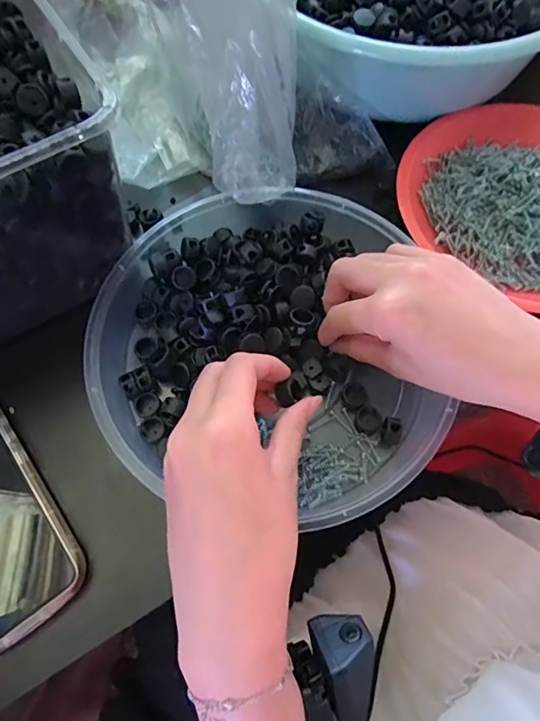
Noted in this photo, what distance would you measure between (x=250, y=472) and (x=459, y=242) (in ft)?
0.835

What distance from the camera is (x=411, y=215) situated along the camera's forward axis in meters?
0.344

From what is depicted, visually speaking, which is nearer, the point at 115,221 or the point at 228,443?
the point at 228,443

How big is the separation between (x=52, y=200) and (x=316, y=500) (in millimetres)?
224

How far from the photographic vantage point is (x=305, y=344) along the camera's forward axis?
0.311 metres

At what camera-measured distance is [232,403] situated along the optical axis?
8.31 inches

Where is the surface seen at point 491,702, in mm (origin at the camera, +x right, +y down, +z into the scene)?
(113, 175, 236)

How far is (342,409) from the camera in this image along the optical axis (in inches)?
12.22

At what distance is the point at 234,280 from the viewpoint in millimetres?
318

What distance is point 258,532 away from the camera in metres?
0.203

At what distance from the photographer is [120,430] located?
27.9 centimetres

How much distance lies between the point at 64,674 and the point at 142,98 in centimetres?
73.5

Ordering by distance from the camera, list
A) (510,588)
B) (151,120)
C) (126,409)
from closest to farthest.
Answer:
(126,409), (510,588), (151,120)

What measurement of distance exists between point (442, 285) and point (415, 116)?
0.790ft

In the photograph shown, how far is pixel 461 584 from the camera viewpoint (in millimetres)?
361

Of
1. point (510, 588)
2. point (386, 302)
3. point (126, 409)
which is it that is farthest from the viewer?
point (510, 588)

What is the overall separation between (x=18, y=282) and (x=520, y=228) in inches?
13.91

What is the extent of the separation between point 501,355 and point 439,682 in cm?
21.9

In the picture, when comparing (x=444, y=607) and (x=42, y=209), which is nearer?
(x=42, y=209)

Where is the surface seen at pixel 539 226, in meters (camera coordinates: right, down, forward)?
(0.201, -0.100, 0.344)

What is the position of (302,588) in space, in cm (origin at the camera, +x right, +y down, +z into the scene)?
(3.2, 22.5, 45.5)

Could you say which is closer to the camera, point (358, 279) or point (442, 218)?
point (358, 279)

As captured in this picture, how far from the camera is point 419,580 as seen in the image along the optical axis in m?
0.401
